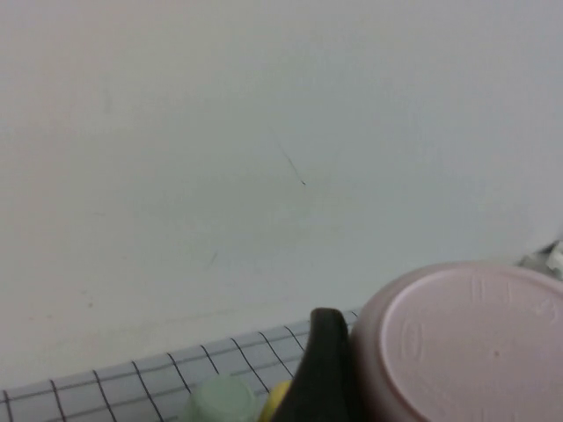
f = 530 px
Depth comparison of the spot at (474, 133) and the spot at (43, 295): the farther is the spot at (474, 133).
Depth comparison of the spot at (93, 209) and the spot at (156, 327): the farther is the spot at (156, 327).
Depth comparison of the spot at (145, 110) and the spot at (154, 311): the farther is the spot at (154, 311).
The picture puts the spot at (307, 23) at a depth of fifty-five centimetres.
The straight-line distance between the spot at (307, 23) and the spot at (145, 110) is eighteen centimetres.
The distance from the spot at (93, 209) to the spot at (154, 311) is seventeen centimetres.
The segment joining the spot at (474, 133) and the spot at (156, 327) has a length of fifty-one centimetres.
